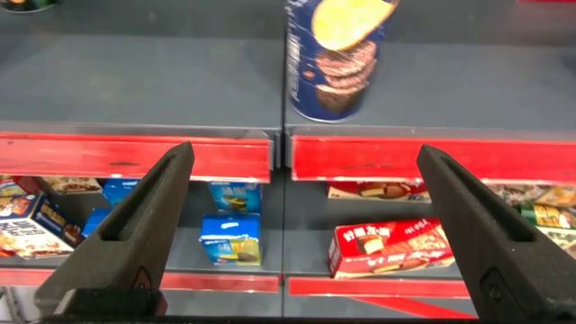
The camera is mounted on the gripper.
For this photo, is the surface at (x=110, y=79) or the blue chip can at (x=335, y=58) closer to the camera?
The blue chip can at (x=335, y=58).
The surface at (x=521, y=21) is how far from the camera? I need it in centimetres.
About 35 centimetres.
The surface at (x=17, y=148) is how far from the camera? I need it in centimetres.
About 25 centimetres.
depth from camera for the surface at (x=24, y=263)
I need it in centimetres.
About 60 centimetres.
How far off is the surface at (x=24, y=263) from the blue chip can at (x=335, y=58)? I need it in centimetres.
About 74 centimetres.
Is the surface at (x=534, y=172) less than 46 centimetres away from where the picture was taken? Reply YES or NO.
YES.
